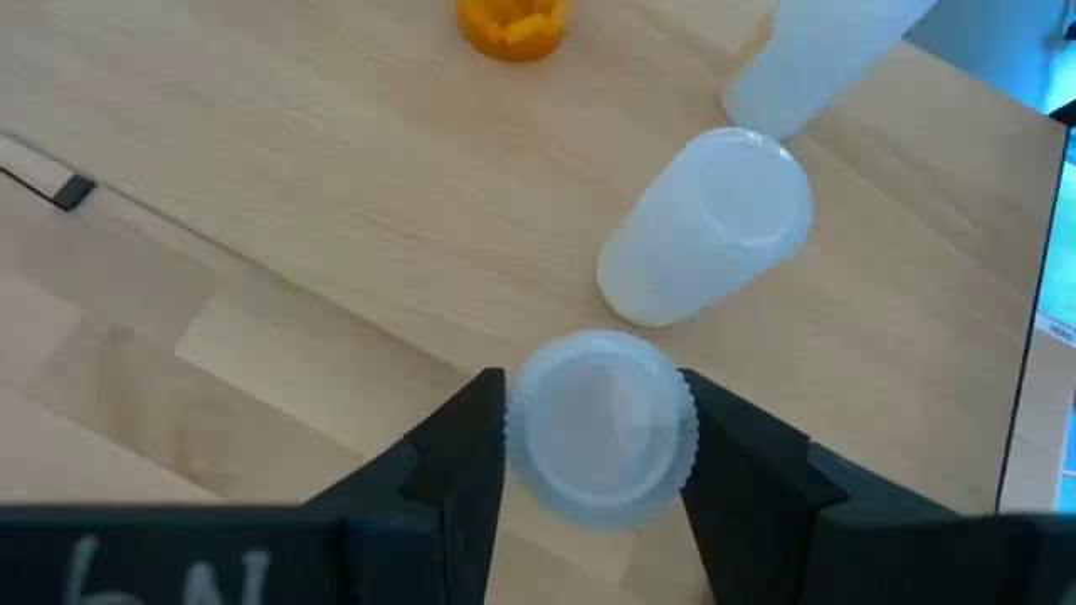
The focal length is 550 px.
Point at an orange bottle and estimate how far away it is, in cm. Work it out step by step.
Location: (513, 27)
Edge pixels: (461, 30), (562, 30)
Span in the image = 562 - 461 = 101 px
Actual span ≈ 3.4 cm
Depth = focal length * actual span / span in the image = 550 * 3.4 / 101 = 18.5 cm
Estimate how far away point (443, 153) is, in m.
0.172
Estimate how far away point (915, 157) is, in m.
0.196
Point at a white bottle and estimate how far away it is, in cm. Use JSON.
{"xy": [824, 39], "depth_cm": 15.1}
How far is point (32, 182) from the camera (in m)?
0.292
